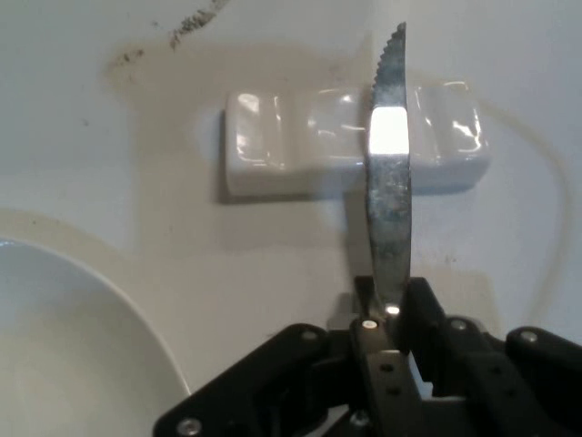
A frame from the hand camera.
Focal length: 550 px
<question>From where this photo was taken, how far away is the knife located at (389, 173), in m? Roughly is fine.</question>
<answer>roughly 0.20 m</answer>
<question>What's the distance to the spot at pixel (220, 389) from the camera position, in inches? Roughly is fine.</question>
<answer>roughly 5 in</answer>
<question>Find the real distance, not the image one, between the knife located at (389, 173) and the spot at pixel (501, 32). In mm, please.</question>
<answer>roughly 112 mm</answer>
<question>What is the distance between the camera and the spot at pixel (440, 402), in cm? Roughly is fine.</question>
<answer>roughly 11 cm</answer>
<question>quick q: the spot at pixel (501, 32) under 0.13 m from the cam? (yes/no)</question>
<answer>no</answer>
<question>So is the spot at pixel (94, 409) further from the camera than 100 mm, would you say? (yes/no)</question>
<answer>yes</answer>
